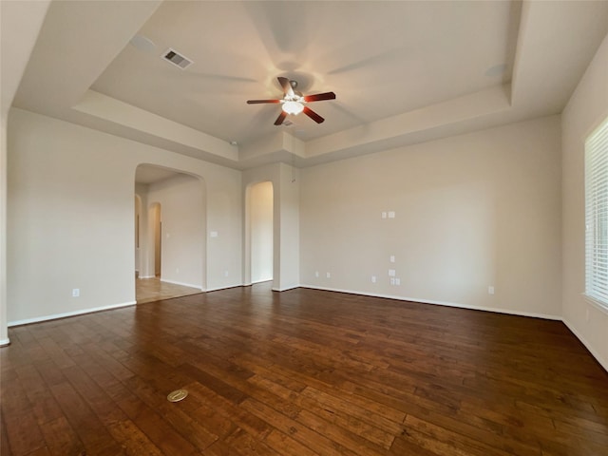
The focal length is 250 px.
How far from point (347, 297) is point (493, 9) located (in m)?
4.57

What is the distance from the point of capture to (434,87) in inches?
138

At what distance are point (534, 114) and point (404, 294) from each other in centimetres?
350

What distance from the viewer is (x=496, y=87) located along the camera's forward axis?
3.51 metres

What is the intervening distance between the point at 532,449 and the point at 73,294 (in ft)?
18.1

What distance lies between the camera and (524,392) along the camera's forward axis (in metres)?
1.97

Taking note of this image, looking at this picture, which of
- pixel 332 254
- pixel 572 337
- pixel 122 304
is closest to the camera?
pixel 572 337

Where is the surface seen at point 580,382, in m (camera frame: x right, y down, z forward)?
(2.32, 1.30, 2.11)

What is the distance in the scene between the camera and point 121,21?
2.11 metres

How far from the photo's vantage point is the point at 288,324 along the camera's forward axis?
11.8ft

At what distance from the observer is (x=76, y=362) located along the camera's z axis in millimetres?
2479

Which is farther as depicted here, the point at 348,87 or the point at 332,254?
the point at 332,254

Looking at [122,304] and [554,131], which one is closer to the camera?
[554,131]

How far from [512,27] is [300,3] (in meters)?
2.08

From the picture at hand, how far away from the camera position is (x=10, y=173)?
3.43 m

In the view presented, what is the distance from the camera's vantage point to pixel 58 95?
3178 millimetres

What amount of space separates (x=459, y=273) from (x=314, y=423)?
12.4 feet

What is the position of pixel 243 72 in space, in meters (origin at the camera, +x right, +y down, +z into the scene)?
(-0.76, -1.95, 3.16)

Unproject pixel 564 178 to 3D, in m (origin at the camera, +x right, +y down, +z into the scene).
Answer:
(3.60, -0.69, 3.47)

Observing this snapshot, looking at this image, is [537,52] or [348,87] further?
[348,87]

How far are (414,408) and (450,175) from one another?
12.8 ft

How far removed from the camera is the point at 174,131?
4.60m

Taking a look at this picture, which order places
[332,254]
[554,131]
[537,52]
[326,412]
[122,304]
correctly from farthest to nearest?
1. [332,254]
2. [122,304]
3. [554,131]
4. [537,52]
5. [326,412]
